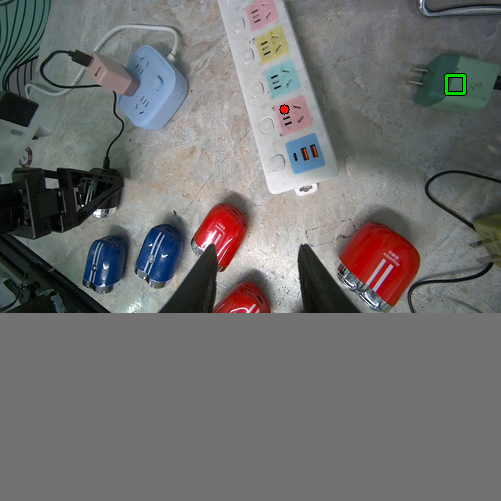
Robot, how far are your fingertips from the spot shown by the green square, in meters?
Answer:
0.227
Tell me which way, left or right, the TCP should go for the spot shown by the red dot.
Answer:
right
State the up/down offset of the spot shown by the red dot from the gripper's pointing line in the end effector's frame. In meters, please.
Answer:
0.042 up
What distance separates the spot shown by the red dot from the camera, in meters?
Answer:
0.199
